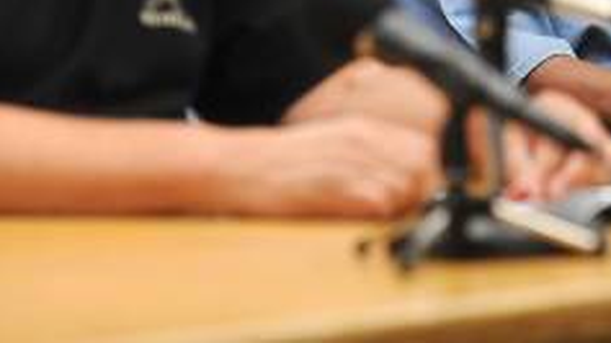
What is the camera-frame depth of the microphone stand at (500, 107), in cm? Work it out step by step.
Opposite edges: (409, 15), (409, 267)
Actual size across the view: about 12.4 cm
Size in pixels = 267 - 15 = 252 px
Focal length: about 3490 px
Distance from the camera = focal length * actual size / size in pixels = 3490 * 12.4 / 252 = 171.7 cm
